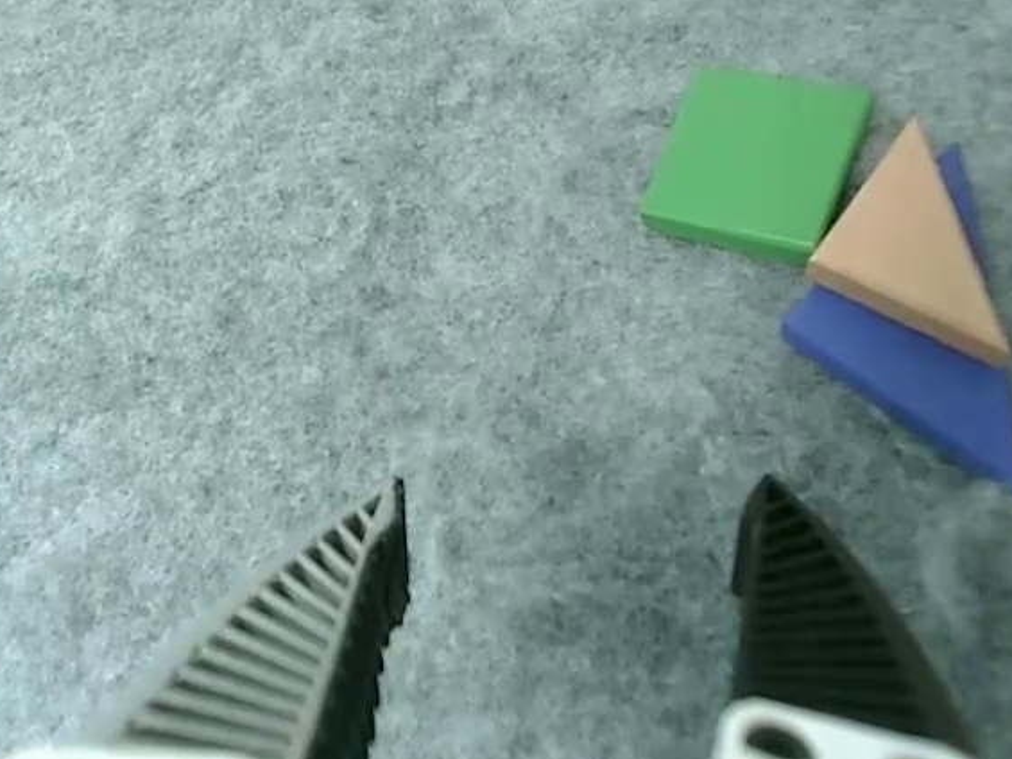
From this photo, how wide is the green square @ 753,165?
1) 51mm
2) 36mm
2) 36mm
